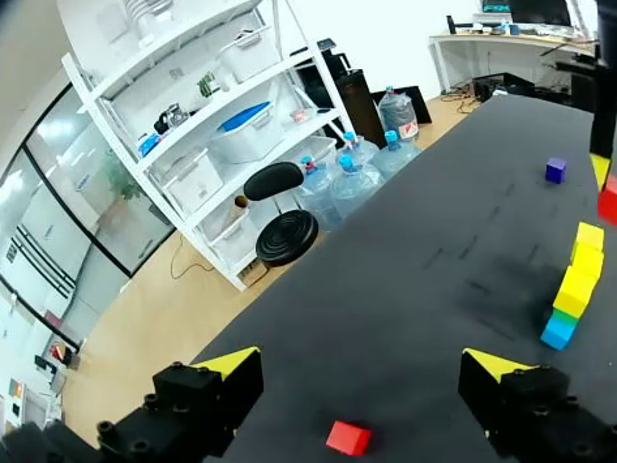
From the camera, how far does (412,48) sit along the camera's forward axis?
209.5 cm

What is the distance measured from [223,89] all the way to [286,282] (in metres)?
1.302

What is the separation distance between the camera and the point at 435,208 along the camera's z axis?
40.4 cm

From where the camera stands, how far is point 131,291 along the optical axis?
265.9cm

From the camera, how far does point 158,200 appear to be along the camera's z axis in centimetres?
123.8

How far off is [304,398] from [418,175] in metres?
0.421

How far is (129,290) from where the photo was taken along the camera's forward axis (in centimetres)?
269.5

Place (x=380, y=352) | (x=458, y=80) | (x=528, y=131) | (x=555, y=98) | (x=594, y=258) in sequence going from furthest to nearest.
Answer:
1. (x=458, y=80)
2. (x=555, y=98)
3. (x=528, y=131)
4. (x=380, y=352)
5. (x=594, y=258)

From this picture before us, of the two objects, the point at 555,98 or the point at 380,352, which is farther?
the point at 555,98

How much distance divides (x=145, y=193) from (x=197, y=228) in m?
2.007

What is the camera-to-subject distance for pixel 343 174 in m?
1.305

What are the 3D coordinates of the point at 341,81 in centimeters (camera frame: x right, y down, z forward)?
(17.8, -102.3, 166.3)

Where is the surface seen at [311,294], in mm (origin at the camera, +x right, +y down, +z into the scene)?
(3, 92, 398)

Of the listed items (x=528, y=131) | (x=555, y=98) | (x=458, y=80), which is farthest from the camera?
(x=458, y=80)

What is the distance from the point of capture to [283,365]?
0.333 metres

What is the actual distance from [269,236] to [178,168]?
0.657 meters

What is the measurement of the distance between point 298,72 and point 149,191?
4.303 feet

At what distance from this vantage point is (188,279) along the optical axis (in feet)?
7.029

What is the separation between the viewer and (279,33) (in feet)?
4.637

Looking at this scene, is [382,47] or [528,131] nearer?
[528,131]

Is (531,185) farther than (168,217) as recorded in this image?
No

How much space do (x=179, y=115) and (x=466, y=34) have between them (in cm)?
238.0

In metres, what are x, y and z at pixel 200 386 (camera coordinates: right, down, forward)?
(-0.033, 0.043, 0.065)
